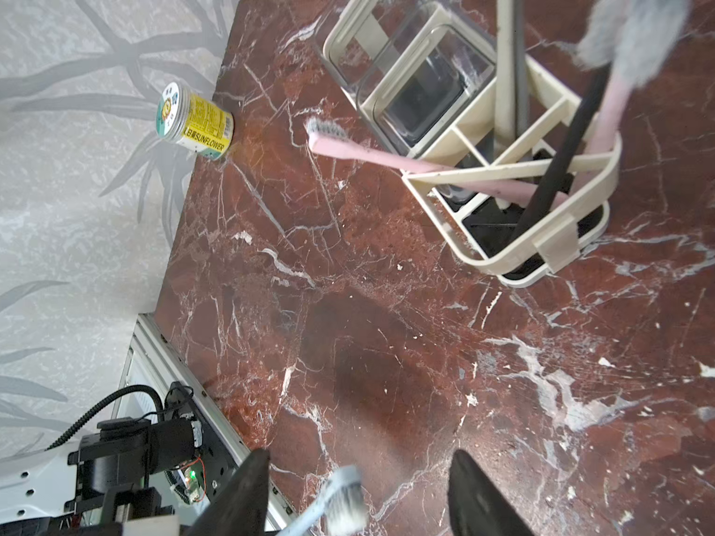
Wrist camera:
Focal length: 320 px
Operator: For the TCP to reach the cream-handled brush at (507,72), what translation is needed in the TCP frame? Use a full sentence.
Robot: To land the fingertips on the cream-handled brush at (507,72), translate the gripper 7.0 cm right, 10.4 cm up and 11.2 cm forward.
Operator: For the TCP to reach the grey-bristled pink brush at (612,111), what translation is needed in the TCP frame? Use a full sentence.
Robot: To land the fingertips on the grey-bristled pink brush at (612,111), translate the gripper 8.8 cm right, 8.8 cm up and 6.1 cm forward.
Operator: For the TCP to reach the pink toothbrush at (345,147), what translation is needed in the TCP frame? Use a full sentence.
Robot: To land the fingertips on the pink toothbrush at (345,147), translate the gripper 0.7 cm left, 7.3 cm up and 11.2 cm forward.
